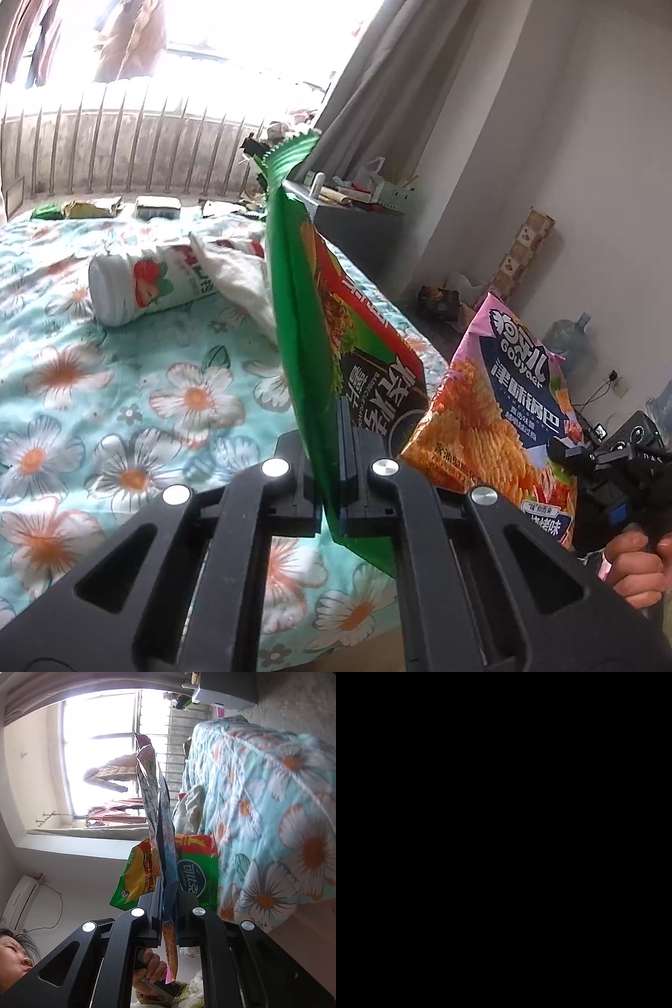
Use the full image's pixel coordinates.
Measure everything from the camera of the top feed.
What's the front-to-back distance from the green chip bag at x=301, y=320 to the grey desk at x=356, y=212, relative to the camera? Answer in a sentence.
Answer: My estimate is 1.183m.
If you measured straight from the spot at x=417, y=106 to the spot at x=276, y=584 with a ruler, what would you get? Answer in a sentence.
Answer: My estimate is 1.813m.
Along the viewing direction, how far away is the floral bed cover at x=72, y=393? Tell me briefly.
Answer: 0.169m from the camera.
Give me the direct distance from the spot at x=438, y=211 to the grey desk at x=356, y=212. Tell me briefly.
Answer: Close to 0.466m.
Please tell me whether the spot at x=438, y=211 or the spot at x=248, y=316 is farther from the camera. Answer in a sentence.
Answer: The spot at x=438, y=211 is farther.
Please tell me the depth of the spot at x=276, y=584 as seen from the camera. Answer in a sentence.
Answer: That's 0.131m.
